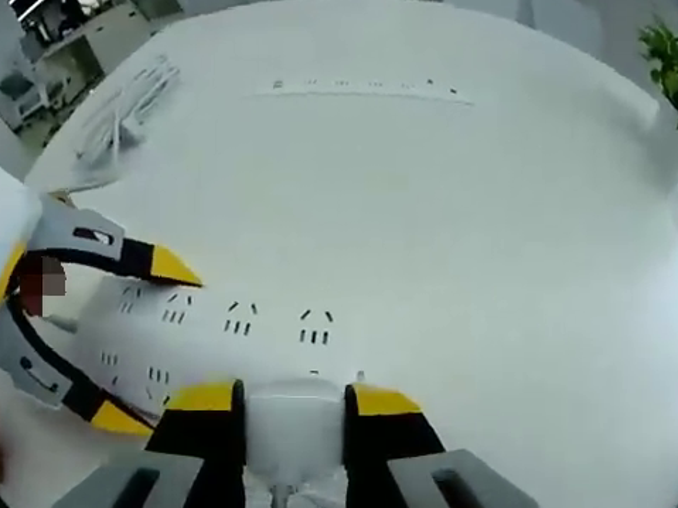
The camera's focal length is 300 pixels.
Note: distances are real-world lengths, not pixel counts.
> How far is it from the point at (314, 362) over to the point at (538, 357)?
About 16.5 centimetres.
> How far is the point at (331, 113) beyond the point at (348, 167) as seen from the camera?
About 4.2 centimetres.
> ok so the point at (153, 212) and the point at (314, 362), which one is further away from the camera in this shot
The point at (153, 212).
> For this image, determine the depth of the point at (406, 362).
About 17.9 centimetres.
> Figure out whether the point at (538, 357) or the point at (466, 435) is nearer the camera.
The point at (466, 435).
